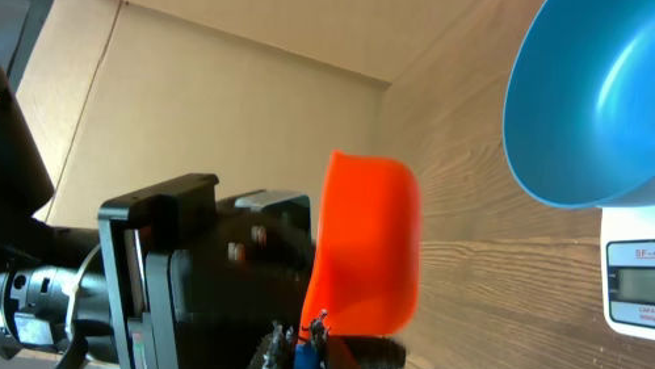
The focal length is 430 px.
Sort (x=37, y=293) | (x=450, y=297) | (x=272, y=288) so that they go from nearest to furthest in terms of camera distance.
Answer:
1. (x=272, y=288)
2. (x=37, y=293)
3. (x=450, y=297)

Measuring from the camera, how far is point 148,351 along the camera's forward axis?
0.466 ft

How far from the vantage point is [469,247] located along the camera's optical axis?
0.521 meters

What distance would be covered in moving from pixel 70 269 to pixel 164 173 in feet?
2.627

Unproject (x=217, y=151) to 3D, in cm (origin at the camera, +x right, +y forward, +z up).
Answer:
(-24.5, 94.2, 7.2)

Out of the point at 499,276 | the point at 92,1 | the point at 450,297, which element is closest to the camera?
the point at 499,276

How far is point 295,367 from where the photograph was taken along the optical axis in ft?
0.244

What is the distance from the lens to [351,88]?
1.007 metres

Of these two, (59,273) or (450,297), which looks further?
(450,297)

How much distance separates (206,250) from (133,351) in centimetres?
4.6

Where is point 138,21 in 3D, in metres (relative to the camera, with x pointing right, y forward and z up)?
(-0.395, 0.888, 0.340)

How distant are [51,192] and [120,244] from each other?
6.9 cm

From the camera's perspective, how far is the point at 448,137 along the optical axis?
64.6 cm

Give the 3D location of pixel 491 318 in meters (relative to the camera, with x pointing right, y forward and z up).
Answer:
(0.174, 0.450, -0.142)

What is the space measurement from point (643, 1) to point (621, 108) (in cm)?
6.7

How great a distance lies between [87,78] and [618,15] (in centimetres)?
91.3

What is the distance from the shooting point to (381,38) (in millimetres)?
800

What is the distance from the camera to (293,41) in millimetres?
863

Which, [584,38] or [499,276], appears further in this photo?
[499,276]

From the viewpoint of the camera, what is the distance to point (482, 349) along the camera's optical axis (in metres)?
0.450

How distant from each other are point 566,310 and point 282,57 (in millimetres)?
773

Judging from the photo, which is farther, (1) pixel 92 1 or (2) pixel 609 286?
(1) pixel 92 1

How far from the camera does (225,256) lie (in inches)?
5.52
